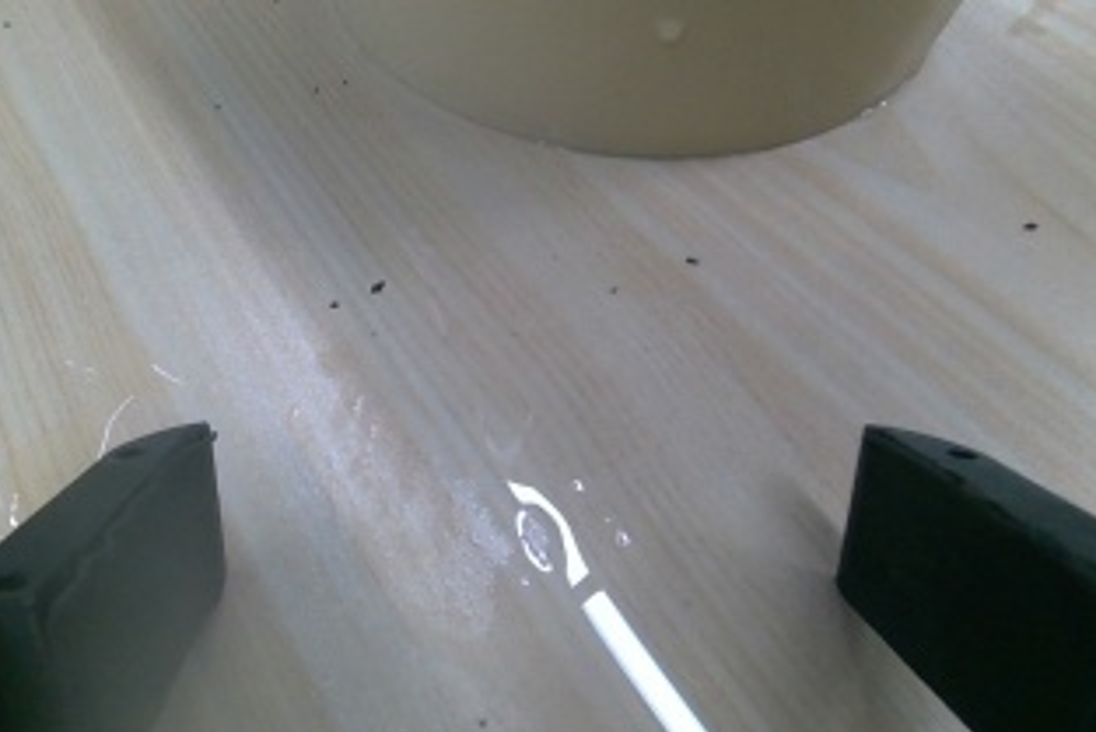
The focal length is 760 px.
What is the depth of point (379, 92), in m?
0.147
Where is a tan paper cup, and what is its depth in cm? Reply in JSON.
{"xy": [621, 78], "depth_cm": 12.4}
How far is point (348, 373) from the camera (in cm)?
11.7
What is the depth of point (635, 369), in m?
0.117
